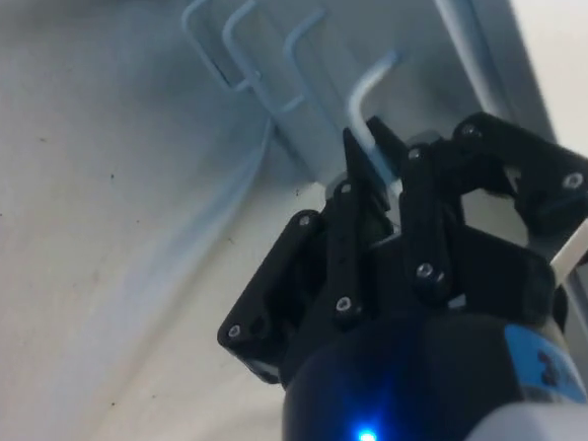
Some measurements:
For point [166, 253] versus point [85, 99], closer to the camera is point [85, 99].
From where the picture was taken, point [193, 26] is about forty-six centimetres away.
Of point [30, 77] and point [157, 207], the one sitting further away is point [157, 207].
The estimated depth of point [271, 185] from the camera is fifty-five centimetres.
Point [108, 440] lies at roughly fifty-seven centimetres from the camera.
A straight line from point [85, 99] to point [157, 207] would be ten centimetres long.
